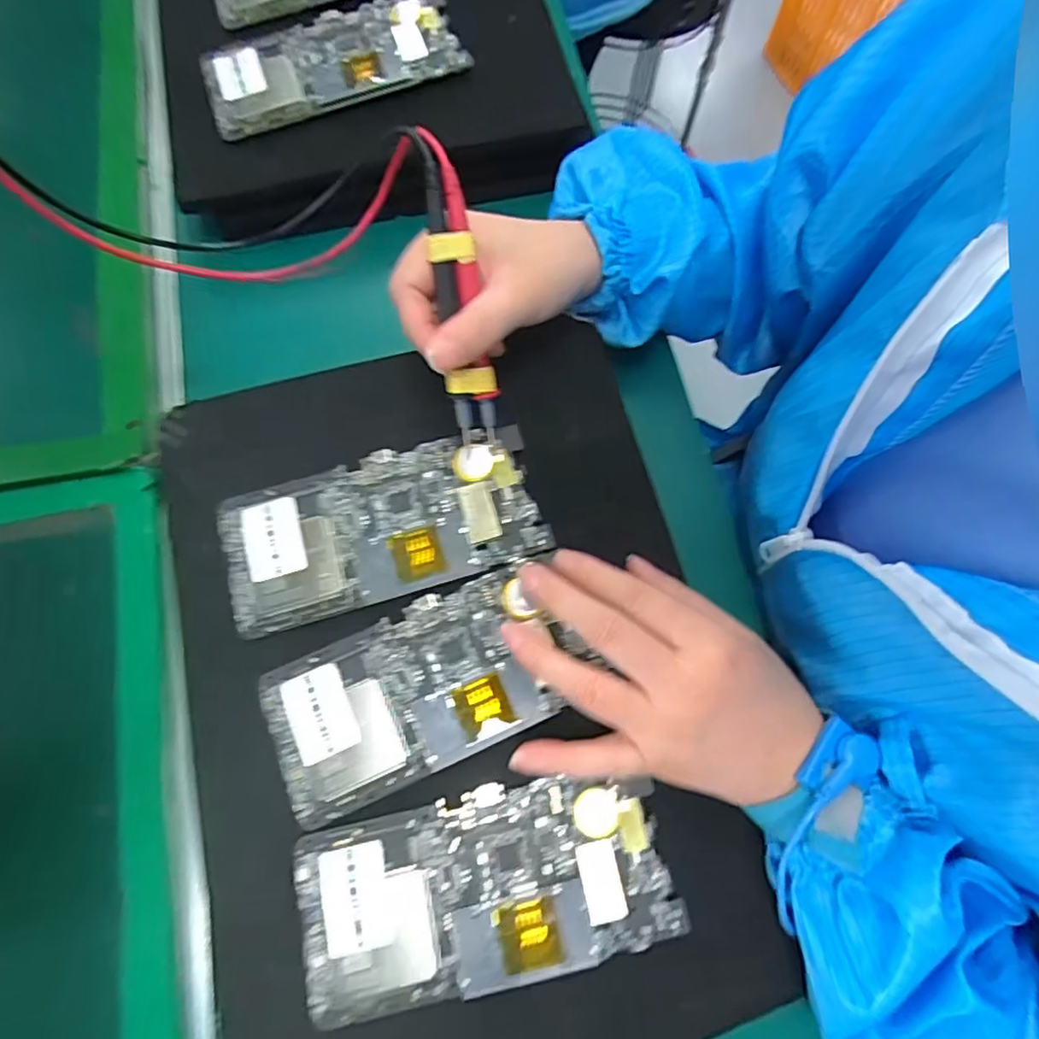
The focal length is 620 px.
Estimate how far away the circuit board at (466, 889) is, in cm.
26.2
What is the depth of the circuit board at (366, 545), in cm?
31.0
